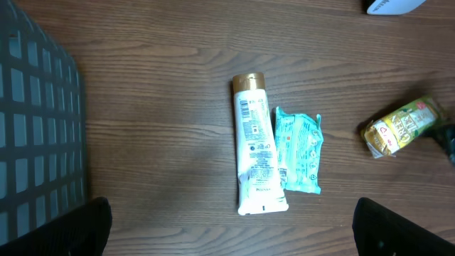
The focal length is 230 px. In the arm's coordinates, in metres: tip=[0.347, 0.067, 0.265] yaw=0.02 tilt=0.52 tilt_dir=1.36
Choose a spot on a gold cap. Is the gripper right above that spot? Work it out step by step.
Gold cap: at (250, 81)
Where the gripper would land: (204, 158)
Gap right in the picture ≈ 0.062 m
Gap up in the picture ≈ 0.113 m
Picture right, in the arm's axes = (cos(yaw), sin(yaw)) = (cos(0.02), sin(0.02)) = (1.000, 0.020)
Picture up, in the arm's axes = (-sin(yaw), cos(yaw)) = (-0.020, 1.000)
Move = gap right × picture right + gap up × picture up = 0.062 × (1.000, 0.020) + 0.113 × (-0.020, 1.000) = (0.060, 0.114) m
Goal = tip + move = (0.347, 0.067) + (0.060, 0.114) = (0.407, 0.181) m
Distance to move = √(0.060² + 0.114²) = 0.129 m
Lined up (within 0.02 m)? 0.129 ≥ 0.02, so no
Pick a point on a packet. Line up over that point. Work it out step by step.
Packet: at (299, 139)
Where the gripper would land: (204, 158)
Gap right in the picture ≈ 0.144 m
Gap up in the picture ≈ 0.031 m
Picture right, in the arm's axes = (cos(yaw), sin(yaw)) = (cos(0.02), sin(0.02)) = (1.000, 0.020)
Picture up, in the arm's axes = (-sin(yaw), cos(yaw)) = (-0.020, 1.000)
Move = gap right × picture right + gap up × picture up = 0.144 × (1.000, 0.020) + 0.031 × (-0.020, 1.000) = (0.143, 0.034) m
Goal = tip + move = (0.347, 0.067) + (0.143, 0.034) = (0.490, 0.101) m
Distance to move = √(0.143² + 0.034²) = 0.147 m
Lined up already (within 0.02 m)? 0.147 ≥ 0.02, so no
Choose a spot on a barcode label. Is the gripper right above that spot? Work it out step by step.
Barcode label: at (244, 103)
Where the gripper would land: (204, 158)
Gap right in the picture ≈ 0.054 m
Gap up in the picture ≈ 0.082 m
Picture right, in the arm's axes = (cos(yaw), sin(yaw)) = (cos(0.02), sin(0.02)) = (1.000, 0.020)
Picture up, in the arm's axes = (-sin(yaw), cos(yaw)) = (-0.020, 1.000)
Move = gap right × picture right + gap up × picture up = 0.054 × (1.000, 0.020) + 0.082 × (-0.020, 1.000) = (0.052, 0.083) m
Goal = tip + move = (0.347, 0.067) + (0.052, 0.083) = (0.399, 0.150) m
Distance to move = √(0.052² + 0.083²) = 0.098 m
Lined up (within 0.02 m)? 0.098 ≥ 0.02, so no
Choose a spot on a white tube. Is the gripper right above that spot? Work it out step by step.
White tube: at (261, 194)
Where the gripper would land: (204, 158)
Gap right in the picture ≈ 0.083 m
Gap up in the picture ≈ -0.051 m
Picture right, in the arm's axes = (cos(yaw), sin(yaw)) = (cos(0.02), sin(0.02)) = (1.000, 0.020)
Picture up, in the arm's axes = (-sin(yaw), cos(yaw)) = (-0.020, 1.000)
Move = gap right × picture right + gap up × picture up = 0.083 × (1.000, 0.020) + (-0.051) × (-0.020, 1.000) = (0.084, -0.049) m
Goal = tip + move = (0.347, 0.067) + (0.084, -0.049) = (0.431, 0.018) m
Distance to move = √(0.084² + (-0.049)²) = 0.097 m
Lined up (within 0.02 m)? 0.097 ≥ 0.02, so no
